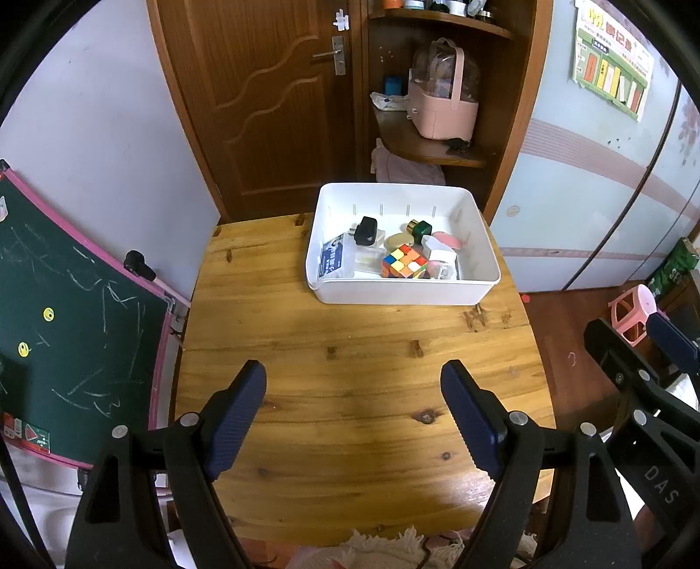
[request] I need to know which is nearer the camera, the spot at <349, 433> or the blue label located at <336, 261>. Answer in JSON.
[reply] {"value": "spot at <349, 433>"}
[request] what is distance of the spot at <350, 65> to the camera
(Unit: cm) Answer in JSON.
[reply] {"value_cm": 80.1}
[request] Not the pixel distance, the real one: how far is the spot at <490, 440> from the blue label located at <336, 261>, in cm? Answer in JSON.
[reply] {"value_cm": 39.4}
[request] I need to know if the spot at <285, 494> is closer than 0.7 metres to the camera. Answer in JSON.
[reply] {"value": true}
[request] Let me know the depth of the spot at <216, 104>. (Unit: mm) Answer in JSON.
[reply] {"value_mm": 886}
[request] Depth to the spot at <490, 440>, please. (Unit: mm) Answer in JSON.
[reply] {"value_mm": 65}
